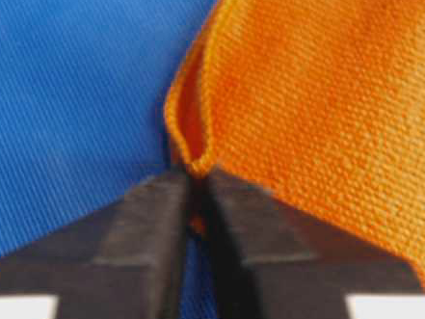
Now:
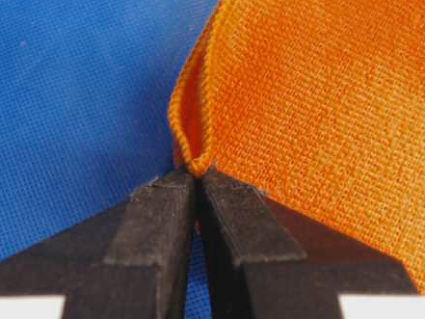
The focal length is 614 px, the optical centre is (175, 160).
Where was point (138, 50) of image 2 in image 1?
[35, 26]
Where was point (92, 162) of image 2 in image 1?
out of view
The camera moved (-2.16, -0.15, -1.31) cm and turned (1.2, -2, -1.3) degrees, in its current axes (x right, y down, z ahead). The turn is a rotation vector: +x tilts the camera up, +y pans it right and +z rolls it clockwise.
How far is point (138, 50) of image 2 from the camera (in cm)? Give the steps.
Same point in image 1: (35, 26)
Lens distortion: small
Corrected for the turn = (35, 26) rotated by (-1.2, 2, 1.3) degrees = (61, 37)
Parallax in x = 61 − 138 = -77 px
Pixels from centre = 61 − 175 = -114 px
Depth = (focal length × move right − pixels from centre × move ahead) ÷ parallax = (614 × (-2.16) − (-114) × (-1.31)) ÷ (-77) = (-1326.24 − 149.34) ÷ (-77) = -1475.58 ÷ (-77) = 19.2 cm
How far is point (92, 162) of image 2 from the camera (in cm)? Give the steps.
Same point in image 1: out of view, so can't triangulate
Estimated depth ≈ 18.2 cm
